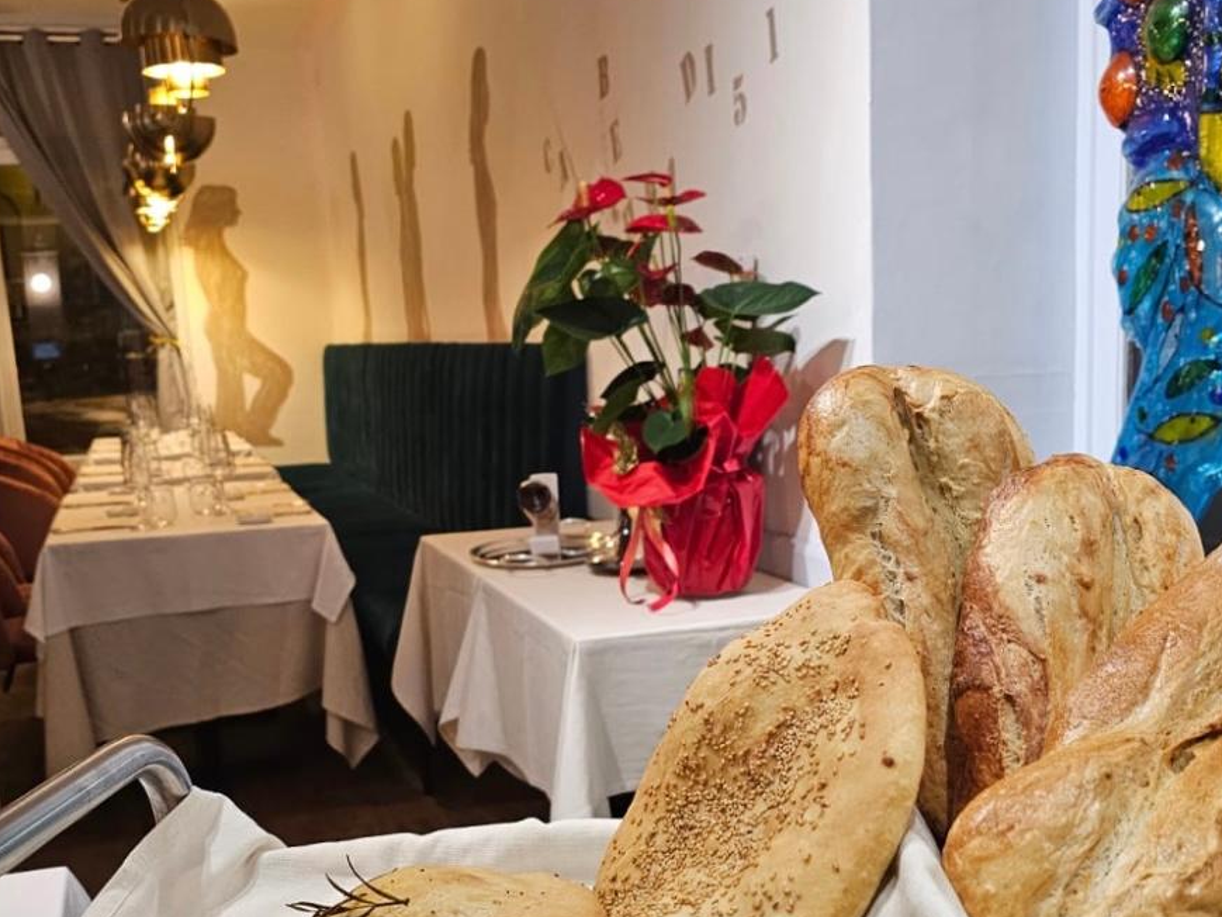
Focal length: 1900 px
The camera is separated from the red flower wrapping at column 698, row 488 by 2.28 m.
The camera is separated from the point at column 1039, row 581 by 0.88 m.
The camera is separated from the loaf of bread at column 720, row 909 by 0.81 m.
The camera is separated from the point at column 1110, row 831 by 0.77 m.
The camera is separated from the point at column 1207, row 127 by 1.75 m.
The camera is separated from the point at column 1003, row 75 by 2.27 m.
